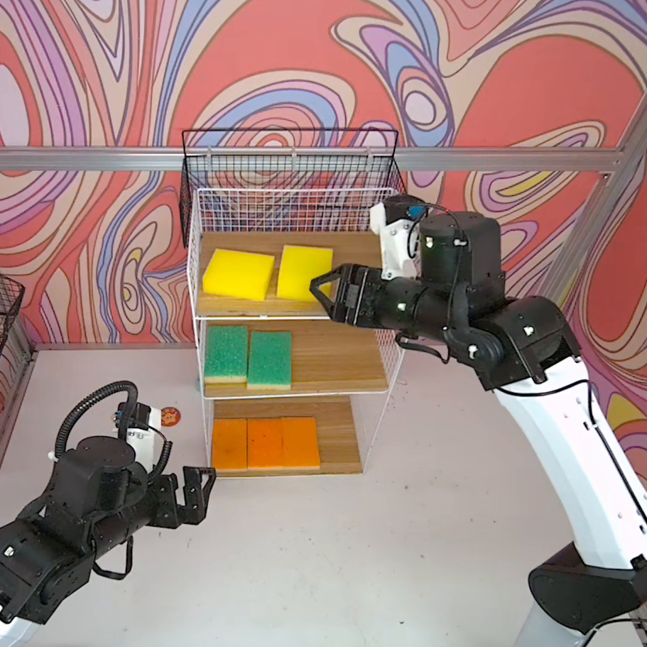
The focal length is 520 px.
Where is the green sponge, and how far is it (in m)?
(227, 353), 0.852 m
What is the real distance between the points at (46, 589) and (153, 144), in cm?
78.1
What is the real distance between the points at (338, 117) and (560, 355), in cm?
65.4
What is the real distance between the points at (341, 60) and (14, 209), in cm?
65.1
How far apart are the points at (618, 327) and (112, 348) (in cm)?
105.5
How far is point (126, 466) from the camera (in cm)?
49.7
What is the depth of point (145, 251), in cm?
108.4
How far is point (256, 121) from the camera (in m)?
0.909
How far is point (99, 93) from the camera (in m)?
0.865
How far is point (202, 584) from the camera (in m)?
0.901
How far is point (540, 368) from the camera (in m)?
0.444
